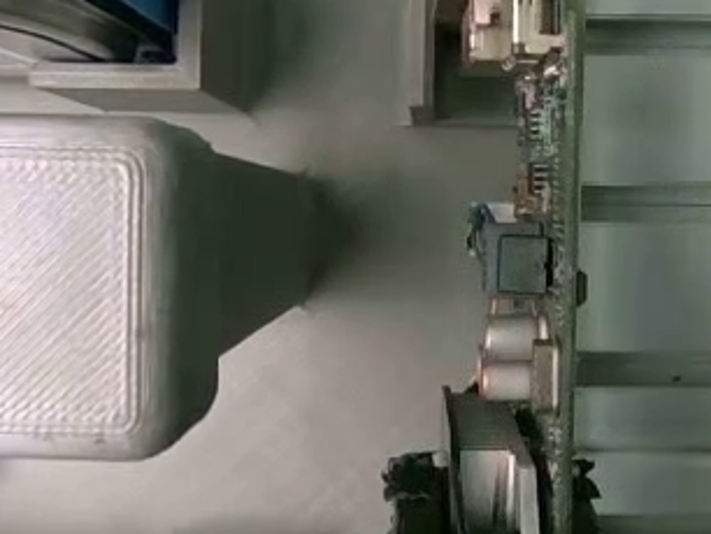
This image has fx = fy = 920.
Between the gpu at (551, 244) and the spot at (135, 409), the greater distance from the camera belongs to the gpu at (551, 244).
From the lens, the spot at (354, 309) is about 8 in away.
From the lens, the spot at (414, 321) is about 8 in away.
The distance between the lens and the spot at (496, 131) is 8 in.
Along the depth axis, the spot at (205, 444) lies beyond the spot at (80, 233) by 6 in.
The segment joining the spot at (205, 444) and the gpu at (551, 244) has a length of 5 in.
